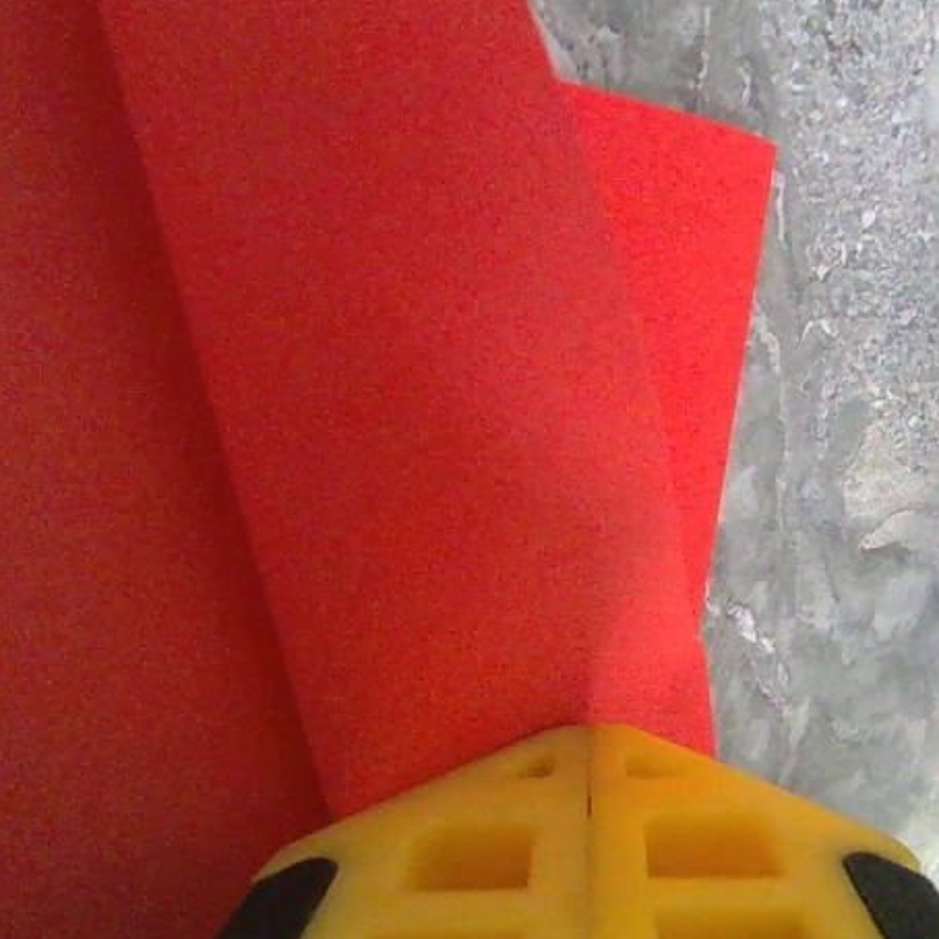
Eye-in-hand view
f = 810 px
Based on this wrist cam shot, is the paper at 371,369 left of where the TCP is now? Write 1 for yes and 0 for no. 1
